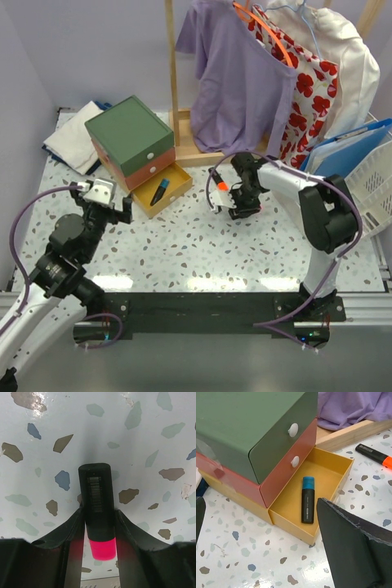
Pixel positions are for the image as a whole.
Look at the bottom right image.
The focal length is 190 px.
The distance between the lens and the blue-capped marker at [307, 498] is 15.8 in.
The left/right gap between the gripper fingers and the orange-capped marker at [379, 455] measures 10.4 in to the right.
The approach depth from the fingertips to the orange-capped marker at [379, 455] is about 9.5 in.
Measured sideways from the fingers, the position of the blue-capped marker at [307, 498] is 3.4 in to the right.
